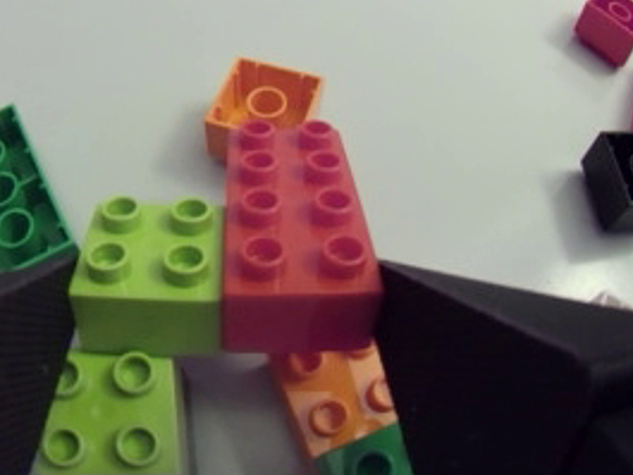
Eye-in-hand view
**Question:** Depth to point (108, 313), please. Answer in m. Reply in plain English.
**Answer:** In camera coordinates, point (108, 313) has a depth of 0.114 m.

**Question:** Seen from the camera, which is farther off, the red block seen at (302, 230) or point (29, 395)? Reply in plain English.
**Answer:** Comparing how far the red block seen at (302, 230) and point (29, 395) are from the camera, the farther is the red block seen at (302, 230).

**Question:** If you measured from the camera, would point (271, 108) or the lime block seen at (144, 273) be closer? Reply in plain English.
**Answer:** When point (271, 108) and the lime block seen at (144, 273) are compared by distance to the camera, the closer is the lime block seen at (144, 273).

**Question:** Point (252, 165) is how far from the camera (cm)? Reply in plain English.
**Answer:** Looking through the camera, point (252, 165) is about 14.3 cm away.

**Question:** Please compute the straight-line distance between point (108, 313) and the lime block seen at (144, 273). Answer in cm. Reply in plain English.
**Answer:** Measured in 3D, the distance from point (108, 313) to the lime block seen at (144, 273) is 1.2 cm.

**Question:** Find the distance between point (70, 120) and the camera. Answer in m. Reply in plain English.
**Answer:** The distance between the lens and point (70, 120) is 0.188 m.

